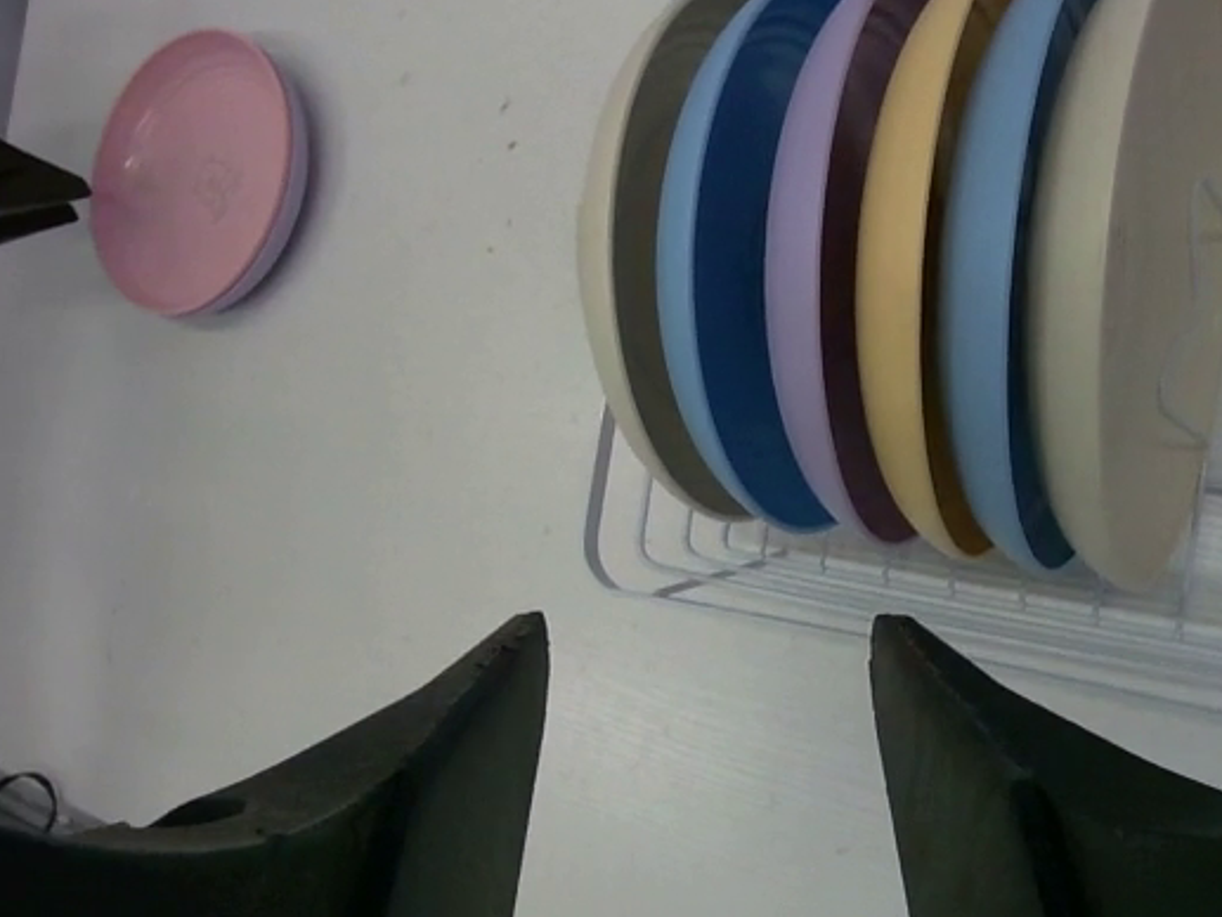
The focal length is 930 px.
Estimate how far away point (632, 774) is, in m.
0.47
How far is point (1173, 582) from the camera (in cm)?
37.3
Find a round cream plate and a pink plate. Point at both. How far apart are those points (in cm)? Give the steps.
Round cream plate: at (1123, 320), depth ~ 22.7 cm
Pink plate: at (199, 171), depth ~ 65.1 cm
Difference across the image ~ 50.1 cm
Depth difference = 65.1 - 22.7 = 42.4 cm
Distance = sqrt(difference across the image**2 + depth difference**2) = sqrt(50.1**2 + 42.4**2) = 65.6 cm
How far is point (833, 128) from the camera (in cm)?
23.8
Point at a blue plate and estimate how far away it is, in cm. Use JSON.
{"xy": [710, 254], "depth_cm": 26.0}
